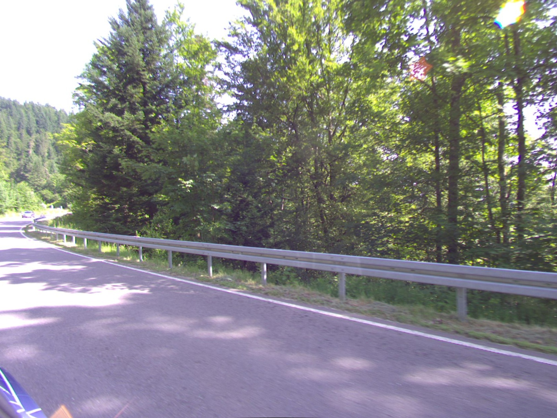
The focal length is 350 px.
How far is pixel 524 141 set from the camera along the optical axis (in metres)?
8.64

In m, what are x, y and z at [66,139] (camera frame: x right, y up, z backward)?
(-19.46, 6.19, -31.99)

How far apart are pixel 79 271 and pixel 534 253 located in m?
11.3

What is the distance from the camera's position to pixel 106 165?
75.6 ft

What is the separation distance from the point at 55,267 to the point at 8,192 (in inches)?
3524

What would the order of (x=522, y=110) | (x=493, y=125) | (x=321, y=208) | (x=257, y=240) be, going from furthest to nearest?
(x=321, y=208), (x=257, y=240), (x=493, y=125), (x=522, y=110)

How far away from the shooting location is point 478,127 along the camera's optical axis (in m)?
9.68

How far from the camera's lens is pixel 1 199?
75.8m

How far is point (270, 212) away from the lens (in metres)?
14.6

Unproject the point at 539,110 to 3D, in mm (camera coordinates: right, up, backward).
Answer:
(5629, 2069, -7449)

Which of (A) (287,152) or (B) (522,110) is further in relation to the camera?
(A) (287,152)

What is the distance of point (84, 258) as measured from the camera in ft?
41.7

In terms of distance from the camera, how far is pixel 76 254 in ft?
46.7

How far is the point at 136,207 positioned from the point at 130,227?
4.88 feet

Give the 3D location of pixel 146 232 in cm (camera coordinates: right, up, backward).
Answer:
(-777, -136, -2050)

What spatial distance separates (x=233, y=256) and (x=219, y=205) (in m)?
5.49

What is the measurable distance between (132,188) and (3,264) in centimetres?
1200

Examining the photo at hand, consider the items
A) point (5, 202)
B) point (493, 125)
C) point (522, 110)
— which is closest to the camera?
point (522, 110)

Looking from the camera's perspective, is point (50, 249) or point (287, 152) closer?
point (50, 249)

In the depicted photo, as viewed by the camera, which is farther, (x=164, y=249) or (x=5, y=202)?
(x=5, y=202)

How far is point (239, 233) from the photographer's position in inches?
524

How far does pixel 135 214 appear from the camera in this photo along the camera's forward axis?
75.1ft

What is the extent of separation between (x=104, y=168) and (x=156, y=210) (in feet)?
14.4
